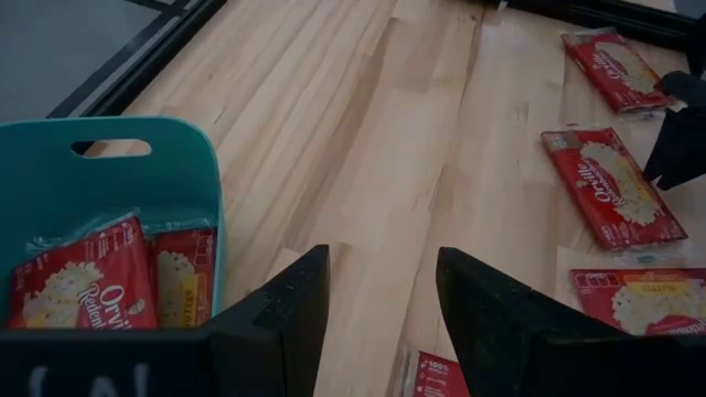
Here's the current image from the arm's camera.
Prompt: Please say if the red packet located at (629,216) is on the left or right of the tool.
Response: right

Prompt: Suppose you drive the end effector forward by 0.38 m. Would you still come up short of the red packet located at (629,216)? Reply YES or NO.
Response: NO

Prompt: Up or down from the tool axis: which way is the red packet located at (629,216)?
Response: down

